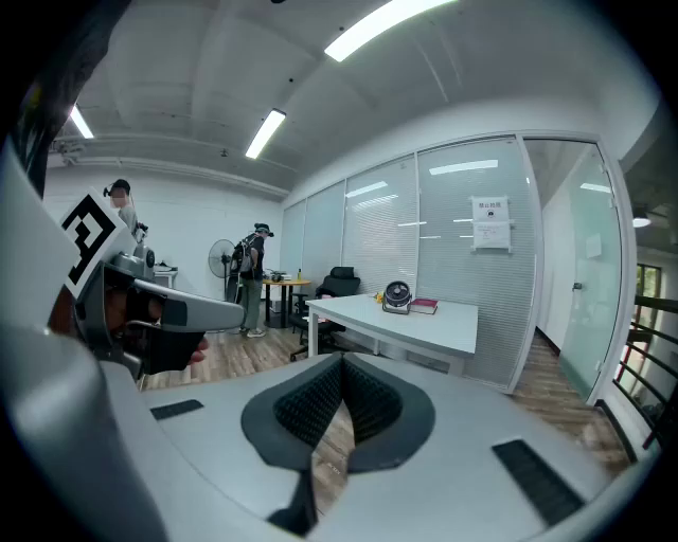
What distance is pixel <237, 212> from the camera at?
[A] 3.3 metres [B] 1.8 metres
[A]
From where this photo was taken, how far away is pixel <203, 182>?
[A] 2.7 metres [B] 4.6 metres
[A]
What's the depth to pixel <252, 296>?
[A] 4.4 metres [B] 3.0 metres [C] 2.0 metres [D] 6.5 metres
[C]
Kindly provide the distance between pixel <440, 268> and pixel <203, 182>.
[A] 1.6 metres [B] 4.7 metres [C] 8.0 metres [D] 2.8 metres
[B]
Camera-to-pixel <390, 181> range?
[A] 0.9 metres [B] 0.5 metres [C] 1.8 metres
[C]
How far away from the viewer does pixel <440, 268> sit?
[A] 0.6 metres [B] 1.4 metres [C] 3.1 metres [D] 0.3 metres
[B]
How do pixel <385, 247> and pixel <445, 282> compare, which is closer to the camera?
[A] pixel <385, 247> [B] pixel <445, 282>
[B]
